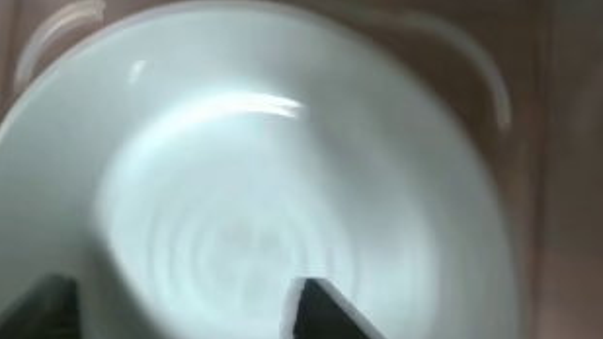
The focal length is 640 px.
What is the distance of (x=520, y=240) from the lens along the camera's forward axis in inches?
6.86

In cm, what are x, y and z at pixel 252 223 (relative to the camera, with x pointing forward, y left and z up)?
(18.2, 1.4, -1.5)

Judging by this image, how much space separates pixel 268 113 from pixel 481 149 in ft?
0.18

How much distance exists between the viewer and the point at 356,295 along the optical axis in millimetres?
178

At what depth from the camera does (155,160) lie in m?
0.18

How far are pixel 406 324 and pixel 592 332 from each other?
0.139 feet

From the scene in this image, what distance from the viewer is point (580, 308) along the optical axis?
0.17 meters

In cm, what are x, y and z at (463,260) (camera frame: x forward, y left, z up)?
(17.4, -4.0, -2.2)

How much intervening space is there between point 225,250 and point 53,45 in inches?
3.33

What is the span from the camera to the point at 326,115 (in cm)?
17.8

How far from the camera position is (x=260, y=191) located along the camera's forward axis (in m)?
0.18

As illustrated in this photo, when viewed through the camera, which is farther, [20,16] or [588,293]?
[20,16]

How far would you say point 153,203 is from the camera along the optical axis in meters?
0.18

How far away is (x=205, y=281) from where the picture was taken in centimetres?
18.4

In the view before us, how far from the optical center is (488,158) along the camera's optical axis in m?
0.17

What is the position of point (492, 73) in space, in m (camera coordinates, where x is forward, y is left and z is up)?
(0.174, -0.048, 0.026)

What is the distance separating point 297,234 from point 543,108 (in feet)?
0.23

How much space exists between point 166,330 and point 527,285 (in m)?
0.10
